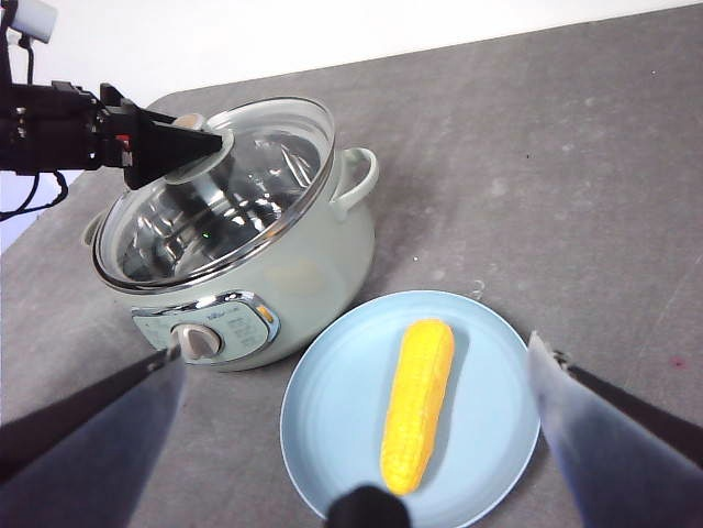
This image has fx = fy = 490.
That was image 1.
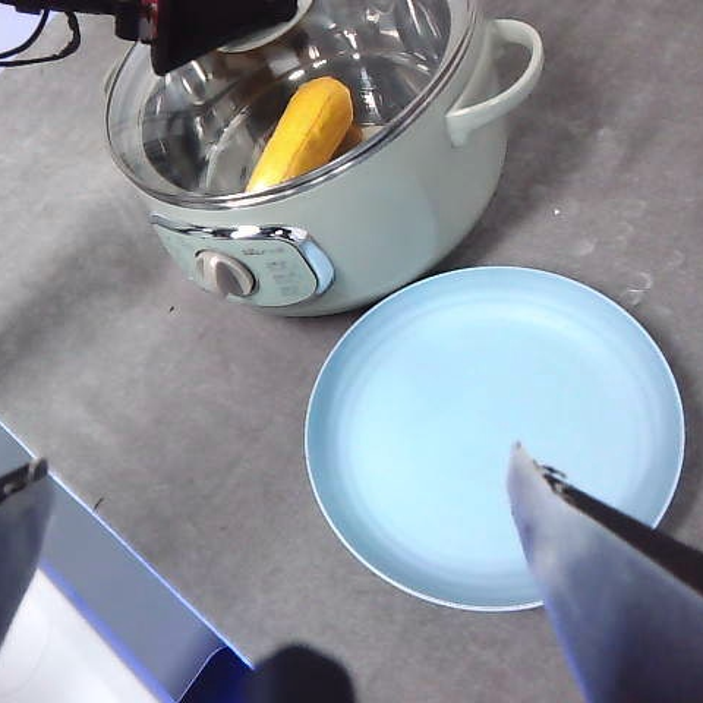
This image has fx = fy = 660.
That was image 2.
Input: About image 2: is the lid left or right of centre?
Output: left
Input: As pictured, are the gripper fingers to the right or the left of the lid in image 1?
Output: right
